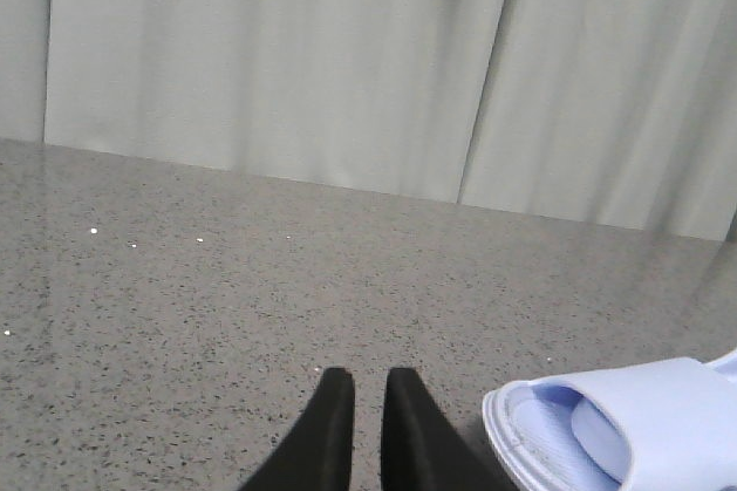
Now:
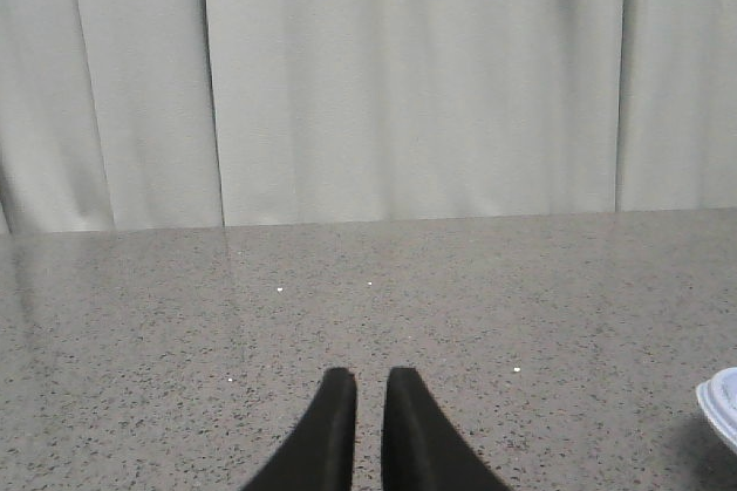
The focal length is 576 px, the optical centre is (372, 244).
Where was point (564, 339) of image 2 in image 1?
[382, 327]
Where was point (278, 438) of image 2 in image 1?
[51, 409]
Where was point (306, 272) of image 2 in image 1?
[130, 215]
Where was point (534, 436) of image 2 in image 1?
hidden
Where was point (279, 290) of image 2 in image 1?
[93, 231]
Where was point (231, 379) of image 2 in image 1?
[8, 331]
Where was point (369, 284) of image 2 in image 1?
[199, 240]
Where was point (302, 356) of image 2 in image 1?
[102, 315]
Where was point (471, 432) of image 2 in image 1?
[270, 418]
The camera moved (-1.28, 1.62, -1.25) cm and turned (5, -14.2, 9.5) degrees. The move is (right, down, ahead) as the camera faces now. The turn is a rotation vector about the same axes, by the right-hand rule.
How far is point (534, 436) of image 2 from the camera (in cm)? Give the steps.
In image 1: hidden, so can't triangulate
Depth ~ 27.2 cm
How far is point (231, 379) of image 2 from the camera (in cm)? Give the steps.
In image 1: (8, 331)
Lens distortion: small
With the camera's turn undone = (8, 331) rotated by (-5, 14.2, -9.5) degrees = (199, 414)
Disparity in y = 414 - 379 = 35 px
Pixels from centre = 414 - 244 = 170 px
Depth = (focal length * move down - pixels from centre * move ahead) / disparity = (576 * 1.62 - 170 * (-1.25)) / 35 = (933.12 - (-212.5)) / 35 = 1145.62 / 35 = 32.7 cm
